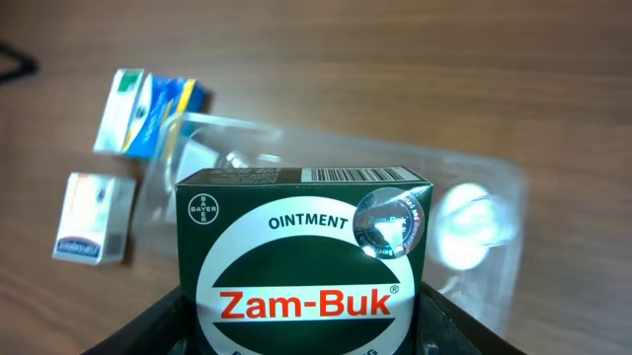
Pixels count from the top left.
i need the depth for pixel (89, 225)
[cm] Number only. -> 39.7
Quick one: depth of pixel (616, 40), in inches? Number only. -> 12.3
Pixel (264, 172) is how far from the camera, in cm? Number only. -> 9.1
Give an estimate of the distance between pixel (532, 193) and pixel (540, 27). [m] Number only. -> 0.179
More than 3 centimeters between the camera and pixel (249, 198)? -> Yes.
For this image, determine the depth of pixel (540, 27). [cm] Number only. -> 33.4
